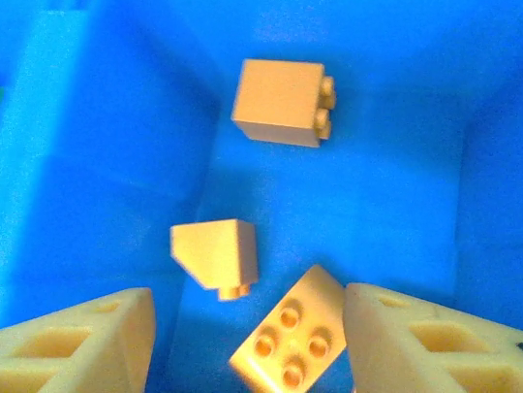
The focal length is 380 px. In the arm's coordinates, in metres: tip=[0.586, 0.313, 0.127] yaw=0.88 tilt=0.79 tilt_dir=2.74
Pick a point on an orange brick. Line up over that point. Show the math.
Orange brick: pixel (293, 339)
Spot straight below the gripper: (299, 292)
Error right in the image ≈ -0.003 m
Error up in the image ≈ -0.018 m
Image right, in the arm's axes = (cos(yaw), sin(yaw)) = (cos(0.88), sin(0.88)) = (0.637, 0.771)
Image up, in the arm's axes = (-sin(yaw), cos(yaw)) = (-0.771, 0.637)
Move = error right · image right + error up · image up = -0.003 · (0.637, 0.771) + (-0.018) · (-0.771, 0.637) = (0.012, -0.014) m
Target = tip + move = (0.586, 0.313) + (0.012, -0.014) = (0.598, 0.299) m
Length of the move = √(0.012² + (-0.014)²) = 0.018 m
Lined up before moving (within 0.02 m)? 0.018 < 0.02, so yes
